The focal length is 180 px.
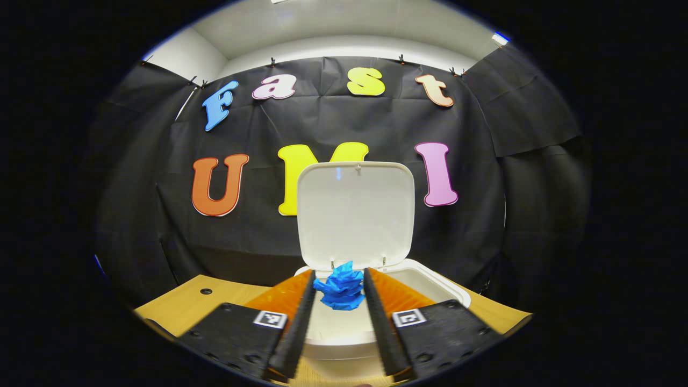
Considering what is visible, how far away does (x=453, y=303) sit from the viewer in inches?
2.30

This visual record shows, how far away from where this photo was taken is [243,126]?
0.59 meters

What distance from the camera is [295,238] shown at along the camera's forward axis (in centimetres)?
55.2

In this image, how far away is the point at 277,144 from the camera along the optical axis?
0.60m

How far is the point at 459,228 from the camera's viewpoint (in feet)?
1.95

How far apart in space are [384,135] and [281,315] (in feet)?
2.28

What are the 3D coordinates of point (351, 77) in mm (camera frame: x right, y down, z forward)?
(50, -662, 646)

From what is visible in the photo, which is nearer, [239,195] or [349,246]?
[349,246]

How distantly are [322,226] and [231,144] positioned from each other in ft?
2.04

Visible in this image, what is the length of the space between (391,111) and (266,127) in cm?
54.1

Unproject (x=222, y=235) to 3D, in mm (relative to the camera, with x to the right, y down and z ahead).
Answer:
(-454, 165, 528)

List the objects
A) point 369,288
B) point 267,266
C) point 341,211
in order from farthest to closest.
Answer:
point 267,266, point 341,211, point 369,288

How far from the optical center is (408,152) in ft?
2.04

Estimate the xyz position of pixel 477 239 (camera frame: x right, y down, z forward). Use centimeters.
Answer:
(59.1, 21.2, 55.6)

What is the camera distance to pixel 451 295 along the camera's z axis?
0.434 feet

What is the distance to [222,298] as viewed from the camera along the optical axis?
38.4 centimetres

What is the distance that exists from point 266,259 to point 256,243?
74 millimetres

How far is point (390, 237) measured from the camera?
0.829ft

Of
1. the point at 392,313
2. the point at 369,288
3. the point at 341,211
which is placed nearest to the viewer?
the point at 392,313

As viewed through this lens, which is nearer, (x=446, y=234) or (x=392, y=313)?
(x=392, y=313)

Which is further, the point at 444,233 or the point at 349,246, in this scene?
the point at 444,233

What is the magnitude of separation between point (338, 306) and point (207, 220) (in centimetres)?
67.2

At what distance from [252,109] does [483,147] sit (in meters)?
1.10
